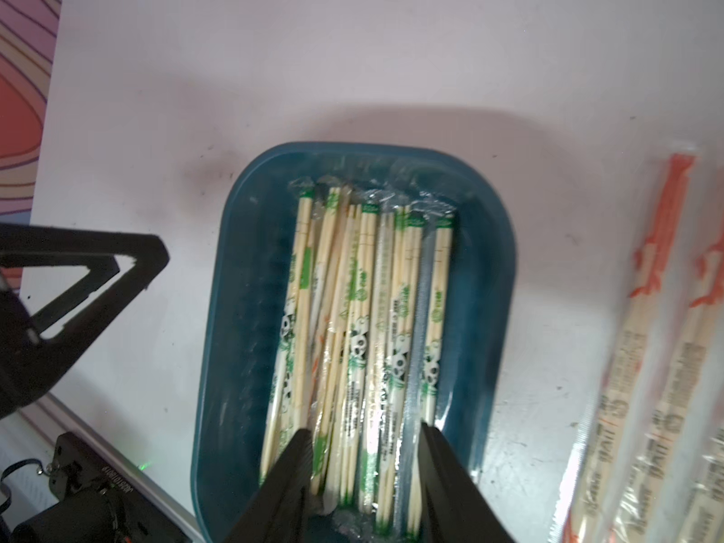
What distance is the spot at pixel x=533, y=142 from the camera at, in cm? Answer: 18.1 cm.
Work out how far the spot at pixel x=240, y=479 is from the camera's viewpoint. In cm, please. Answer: 22.9 cm.
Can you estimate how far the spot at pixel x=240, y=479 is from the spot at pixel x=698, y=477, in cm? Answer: 27.7 cm.
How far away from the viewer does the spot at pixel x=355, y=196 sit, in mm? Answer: 199 mm.
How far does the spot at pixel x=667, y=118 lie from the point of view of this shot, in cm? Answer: 15.7 cm.
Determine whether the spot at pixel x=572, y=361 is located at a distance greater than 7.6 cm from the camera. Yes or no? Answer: Yes.
